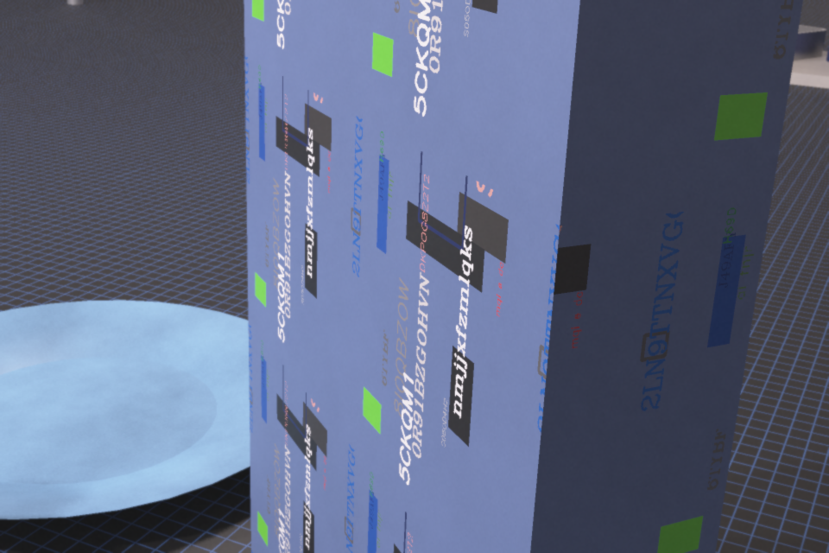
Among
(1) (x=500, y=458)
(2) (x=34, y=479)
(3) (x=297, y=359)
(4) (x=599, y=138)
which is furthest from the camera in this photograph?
(2) (x=34, y=479)

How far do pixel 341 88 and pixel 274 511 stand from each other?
0.181 metres

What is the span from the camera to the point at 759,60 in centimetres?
22.2

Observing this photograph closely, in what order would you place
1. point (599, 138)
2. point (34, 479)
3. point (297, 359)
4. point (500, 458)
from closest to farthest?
point (599, 138), point (500, 458), point (297, 359), point (34, 479)

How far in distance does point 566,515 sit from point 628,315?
0.153 feet

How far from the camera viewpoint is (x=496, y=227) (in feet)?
0.776

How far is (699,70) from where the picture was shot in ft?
0.709

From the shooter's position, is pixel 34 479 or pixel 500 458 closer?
pixel 500 458

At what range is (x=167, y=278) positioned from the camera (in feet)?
2.478

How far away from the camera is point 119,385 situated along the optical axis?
59.2 cm

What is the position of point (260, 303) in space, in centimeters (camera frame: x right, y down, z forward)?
(-5.6, 1.0, 40.0)

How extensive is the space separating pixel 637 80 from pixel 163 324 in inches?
18.93

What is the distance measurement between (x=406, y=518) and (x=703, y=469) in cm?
8.5

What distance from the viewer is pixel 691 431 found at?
0.818 feet

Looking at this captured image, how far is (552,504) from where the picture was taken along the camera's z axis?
0.238 metres

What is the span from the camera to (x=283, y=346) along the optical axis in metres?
0.381

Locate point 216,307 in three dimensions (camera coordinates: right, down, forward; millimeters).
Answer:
(-127, 20, 711)

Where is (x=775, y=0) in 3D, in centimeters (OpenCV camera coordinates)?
(7.1, -5.4, 21.9)

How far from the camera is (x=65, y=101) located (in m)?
1.271

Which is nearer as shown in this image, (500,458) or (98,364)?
(500,458)

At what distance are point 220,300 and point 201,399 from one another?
0.151 meters

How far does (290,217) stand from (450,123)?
0.120 meters
